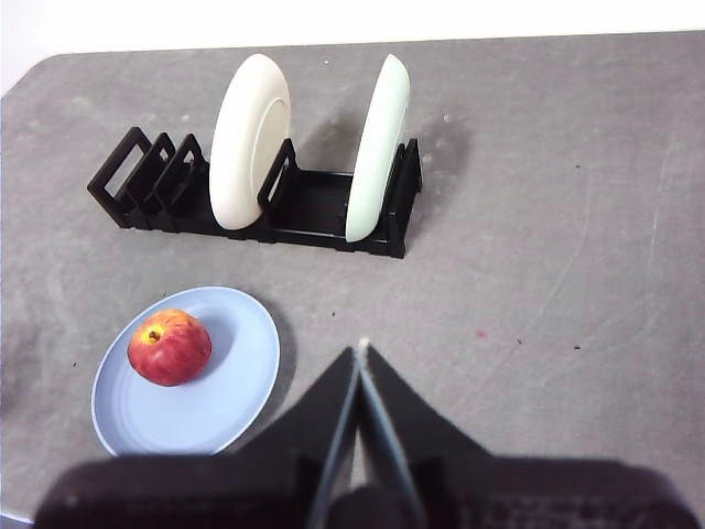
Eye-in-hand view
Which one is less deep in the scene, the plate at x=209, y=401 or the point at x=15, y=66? the plate at x=209, y=401
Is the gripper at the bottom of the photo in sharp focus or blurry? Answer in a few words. Blurry
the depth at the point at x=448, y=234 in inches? 23.1 inches
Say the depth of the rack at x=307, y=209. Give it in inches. 25.0 inches
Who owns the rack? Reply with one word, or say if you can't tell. Unknown
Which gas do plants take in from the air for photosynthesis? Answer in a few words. Carbon dioxide
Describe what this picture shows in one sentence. A gripper is over a grey surface with a red and yellow apple on a light blue plate and a black rack holding two pale plates.
